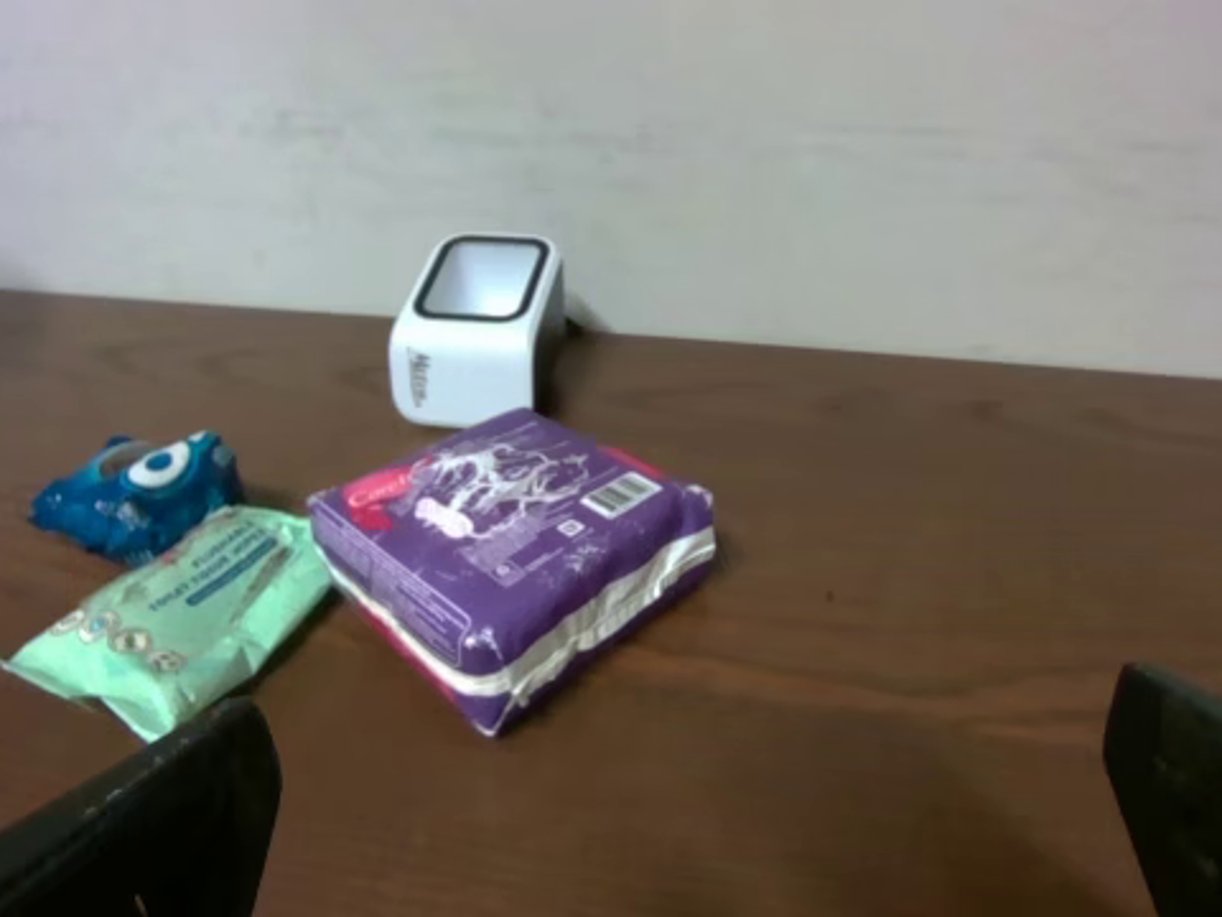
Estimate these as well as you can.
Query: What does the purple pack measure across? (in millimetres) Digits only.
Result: 118
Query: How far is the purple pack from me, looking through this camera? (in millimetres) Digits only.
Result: 308
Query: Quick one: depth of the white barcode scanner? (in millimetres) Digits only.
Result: 469
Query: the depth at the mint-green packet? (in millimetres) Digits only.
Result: 308
